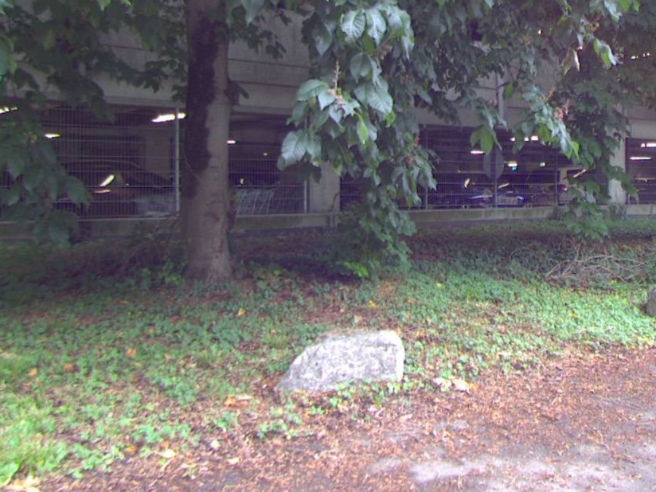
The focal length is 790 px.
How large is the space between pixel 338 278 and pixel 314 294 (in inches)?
31.3

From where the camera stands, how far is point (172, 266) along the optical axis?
7150 mm

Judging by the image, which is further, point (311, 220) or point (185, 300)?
point (311, 220)

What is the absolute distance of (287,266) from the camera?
27.1 feet

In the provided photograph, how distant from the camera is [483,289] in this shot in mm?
7754

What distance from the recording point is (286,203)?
13071mm

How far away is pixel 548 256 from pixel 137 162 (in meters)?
5.96

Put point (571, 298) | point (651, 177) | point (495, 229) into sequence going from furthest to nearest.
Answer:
1. point (651, 177)
2. point (495, 229)
3. point (571, 298)

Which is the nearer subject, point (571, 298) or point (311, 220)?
point (571, 298)

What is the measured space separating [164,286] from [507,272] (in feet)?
13.9

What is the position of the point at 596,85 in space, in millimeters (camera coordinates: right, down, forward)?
(3068, -1759, 8648)

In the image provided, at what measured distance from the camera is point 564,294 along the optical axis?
309 inches

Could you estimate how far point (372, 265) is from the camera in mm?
8363

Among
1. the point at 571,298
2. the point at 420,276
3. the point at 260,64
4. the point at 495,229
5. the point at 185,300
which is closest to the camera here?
the point at 185,300

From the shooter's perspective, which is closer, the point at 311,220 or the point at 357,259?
the point at 357,259

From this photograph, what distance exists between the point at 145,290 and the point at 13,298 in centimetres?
96

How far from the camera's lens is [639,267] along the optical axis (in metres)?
9.21

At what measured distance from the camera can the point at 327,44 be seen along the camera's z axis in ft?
12.0

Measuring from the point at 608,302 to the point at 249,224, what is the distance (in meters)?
6.22

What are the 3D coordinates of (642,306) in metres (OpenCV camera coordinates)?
(2.90, 0.54, 7.08)

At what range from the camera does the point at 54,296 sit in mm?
6571

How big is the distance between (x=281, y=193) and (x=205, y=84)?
5.90m

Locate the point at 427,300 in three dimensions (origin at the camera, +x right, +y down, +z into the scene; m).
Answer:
(0.91, 0.47, 7.17)
